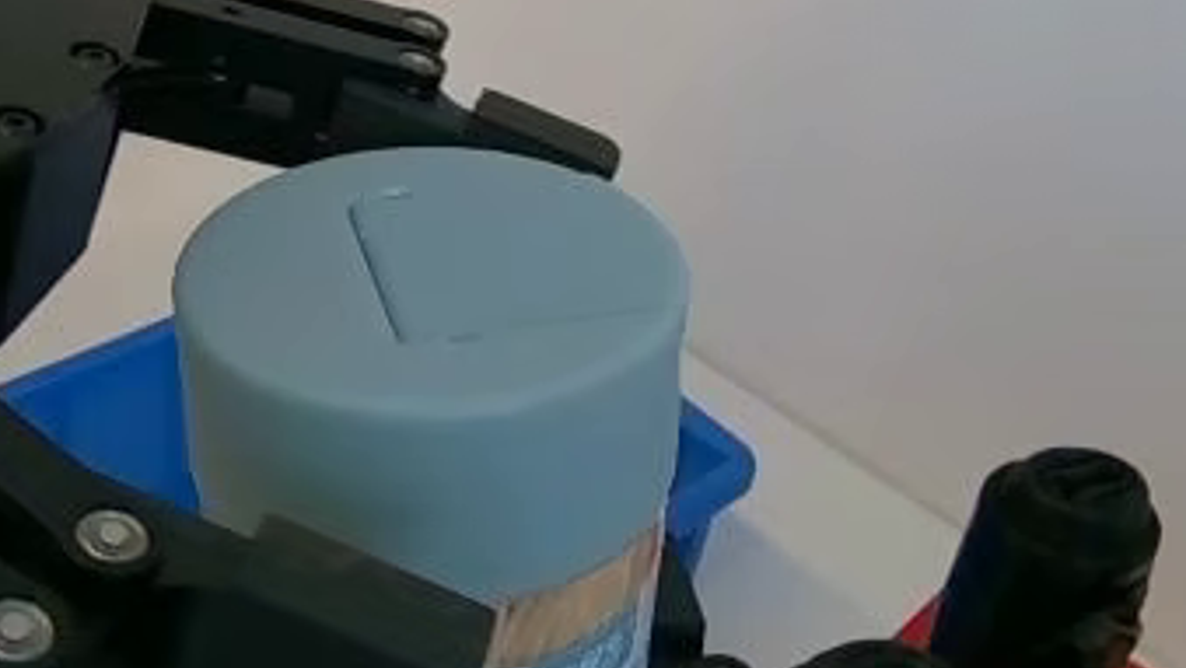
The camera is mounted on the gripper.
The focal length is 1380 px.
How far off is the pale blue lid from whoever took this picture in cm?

11 cm.

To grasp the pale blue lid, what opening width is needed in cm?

4 cm.

